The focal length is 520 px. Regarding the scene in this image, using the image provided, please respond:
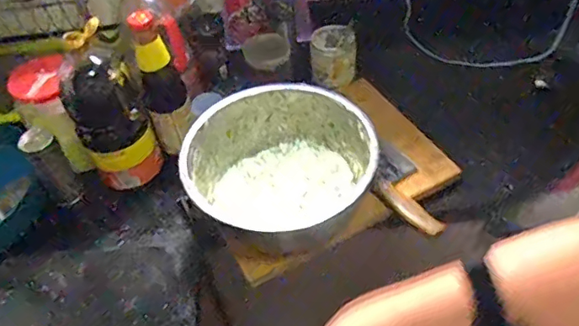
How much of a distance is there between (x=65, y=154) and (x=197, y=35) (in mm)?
314

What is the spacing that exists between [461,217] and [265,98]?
0.348 meters

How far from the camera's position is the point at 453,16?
1.030 meters

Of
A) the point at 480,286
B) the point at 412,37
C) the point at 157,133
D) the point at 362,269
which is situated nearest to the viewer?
the point at 480,286

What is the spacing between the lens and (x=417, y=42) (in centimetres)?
102.6

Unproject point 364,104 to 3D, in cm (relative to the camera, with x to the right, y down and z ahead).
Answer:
(15.0, -11.7, 104.5)

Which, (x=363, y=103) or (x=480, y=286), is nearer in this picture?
(x=480, y=286)

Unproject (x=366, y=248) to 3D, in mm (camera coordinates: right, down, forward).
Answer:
(115, 128, 784)

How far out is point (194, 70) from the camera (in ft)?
3.059

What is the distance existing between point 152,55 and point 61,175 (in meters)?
0.253

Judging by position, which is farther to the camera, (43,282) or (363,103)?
(363,103)

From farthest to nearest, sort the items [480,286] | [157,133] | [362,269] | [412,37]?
1. [412,37]
2. [157,133]
3. [362,269]
4. [480,286]

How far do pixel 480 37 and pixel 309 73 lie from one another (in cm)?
34.3

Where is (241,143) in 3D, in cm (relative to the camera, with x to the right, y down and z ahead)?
(-7.9, -3.2, 85.3)

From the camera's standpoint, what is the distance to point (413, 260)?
772 mm

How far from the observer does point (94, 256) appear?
822 mm

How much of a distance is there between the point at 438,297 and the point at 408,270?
1.337ft

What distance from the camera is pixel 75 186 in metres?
0.850

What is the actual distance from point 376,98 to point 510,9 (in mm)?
308

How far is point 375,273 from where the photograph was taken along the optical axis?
77.8cm

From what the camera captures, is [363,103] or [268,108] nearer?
[268,108]

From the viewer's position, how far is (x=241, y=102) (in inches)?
32.54

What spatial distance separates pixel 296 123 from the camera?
2.757 ft
